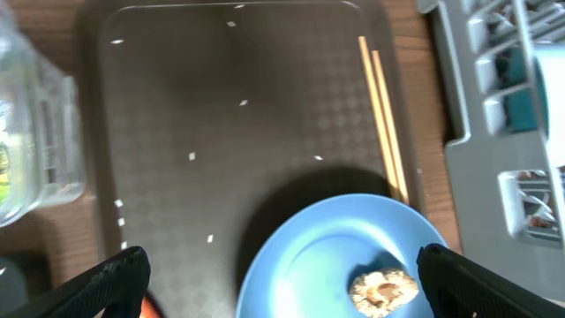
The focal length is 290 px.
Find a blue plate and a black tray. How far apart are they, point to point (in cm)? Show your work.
Blue plate: pixel (357, 234), depth ≈ 28.1 cm
Black tray: pixel (213, 164), depth ≈ 26.3 cm
Difference across the image ≈ 15.3 cm
Depth difference = 28.1 - 26.3 = 1.8 cm
Distance = √(difference across the image² + depth difference²) = √(15.3² + 1.8²) = 15.4 cm
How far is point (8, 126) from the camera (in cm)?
15.9
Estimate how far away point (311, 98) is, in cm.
28.8
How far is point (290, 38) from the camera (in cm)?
28.9
